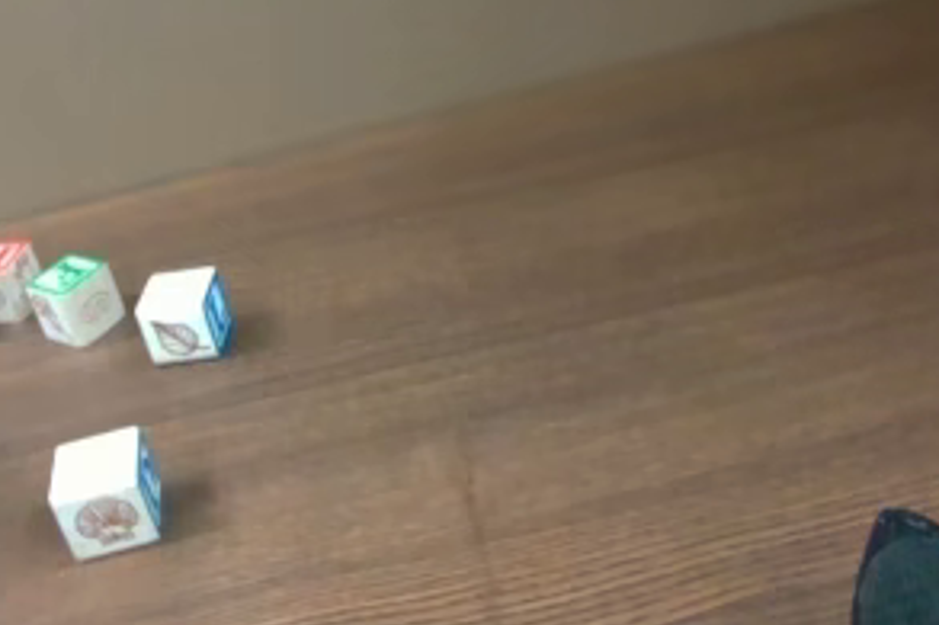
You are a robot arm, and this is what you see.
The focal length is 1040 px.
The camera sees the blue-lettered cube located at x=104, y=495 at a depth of 347 millimetres.
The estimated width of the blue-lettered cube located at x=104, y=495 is 37 millimetres.
